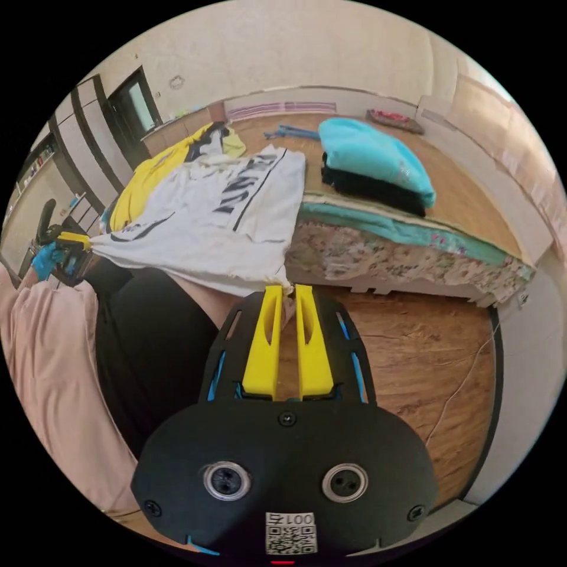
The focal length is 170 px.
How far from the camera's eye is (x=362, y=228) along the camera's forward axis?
0.379 meters

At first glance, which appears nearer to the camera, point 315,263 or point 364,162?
point 364,162

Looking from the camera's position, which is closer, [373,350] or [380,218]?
[380,218]

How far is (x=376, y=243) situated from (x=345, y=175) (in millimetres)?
196

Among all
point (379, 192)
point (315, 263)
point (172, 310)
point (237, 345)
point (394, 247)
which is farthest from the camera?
point (315, 263)

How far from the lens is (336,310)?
0.303ft

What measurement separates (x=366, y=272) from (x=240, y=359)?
57.7 cm

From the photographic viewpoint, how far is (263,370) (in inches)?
2.54

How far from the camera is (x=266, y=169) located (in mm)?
388

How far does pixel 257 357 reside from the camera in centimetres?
6.9

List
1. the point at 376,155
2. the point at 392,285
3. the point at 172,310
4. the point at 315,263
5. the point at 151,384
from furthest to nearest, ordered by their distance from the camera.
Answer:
the point at 392,285, the point at 315,263, the point at 376,155, the point at 172,310, the point at 151,384

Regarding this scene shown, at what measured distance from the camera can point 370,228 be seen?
37.0 centimetres

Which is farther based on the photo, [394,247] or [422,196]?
[394,247]

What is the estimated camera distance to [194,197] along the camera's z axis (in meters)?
0.388

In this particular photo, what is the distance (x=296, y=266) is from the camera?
61.5 cm

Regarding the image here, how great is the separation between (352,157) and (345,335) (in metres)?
0.365

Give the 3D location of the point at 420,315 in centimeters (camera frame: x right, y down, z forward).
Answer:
(76.0, 15.6, 73.8)

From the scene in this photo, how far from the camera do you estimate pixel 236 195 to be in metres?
0.326

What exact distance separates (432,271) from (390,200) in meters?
0.361

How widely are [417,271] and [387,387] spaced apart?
0.548m

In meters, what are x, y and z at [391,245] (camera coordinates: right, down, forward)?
(0.305, -0.119, 0.406)

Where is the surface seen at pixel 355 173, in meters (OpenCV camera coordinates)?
(0.166, -0.266, 0.314)

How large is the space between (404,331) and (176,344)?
0.949 meters
